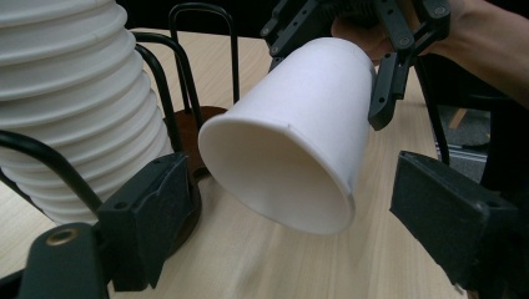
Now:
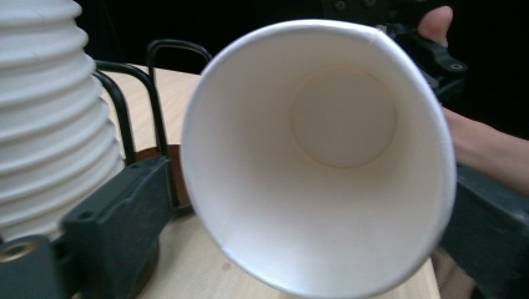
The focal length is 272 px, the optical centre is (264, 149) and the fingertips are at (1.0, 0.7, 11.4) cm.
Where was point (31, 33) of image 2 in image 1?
[89, 17]
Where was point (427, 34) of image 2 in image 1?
out of view
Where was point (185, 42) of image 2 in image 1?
[204, 5]
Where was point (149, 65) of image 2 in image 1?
[171, 29]
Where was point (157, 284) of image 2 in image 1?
[204, 227]
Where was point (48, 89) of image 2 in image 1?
[106, 66]
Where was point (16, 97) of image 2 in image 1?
[85, 75]
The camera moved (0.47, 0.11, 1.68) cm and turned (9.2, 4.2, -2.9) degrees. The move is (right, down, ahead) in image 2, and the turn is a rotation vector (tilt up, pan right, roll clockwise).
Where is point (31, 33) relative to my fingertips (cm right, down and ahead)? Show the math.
Match in image 1: (89, 17)
Lens distortion: small
With the camera's turn undone = (89, 17) rotated by (-9.2, -4.2, 2.9) degrees = (78, 54)
Shift in x = 78 − 31 = 47 px
Pixels from centre = 78 − 264 = -186 px
Depth = (focal length × move right − pixels from centre × move ahead) ÷ shift = (272 × 0.47 − (-186) × 1.68) ÷ 47 = (127.84 − (-312.48)) ÷ 47 = 440.32 ÷ 47 = 9.4 cm
Right of the camera = (x − centre x) × depth ÷ focal length = (31 − 264) × 9.4 ÷ 272 = -8.1 cm
Down from the camera = (y − centre y) × depth ÷ focal length = (33 − 149) × 9.4 ÷ 272 = -4.0 cm
Offset = (right, down, depth) − fingertips = (-8.1, -4.0, 9.4) − (1.0, 0.7, 11.4) = (-9.1, -4.7, -2.0) cm
Between the fingers? no
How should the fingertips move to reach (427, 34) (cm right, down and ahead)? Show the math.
Match in image 1: out of view, so can't triangulate
Depth ≈ 16.9 cm
Right of the camera ≈ 10.2 cm
Down from the camera ≈ -7.3 cm
Offset = (right, down, depth) − fingertips = (10.2, -7.3, 16.9) − (1.0, 0.7, 11.4) = (9.2, -8.0, 5.5) cm
Between the fingers? no
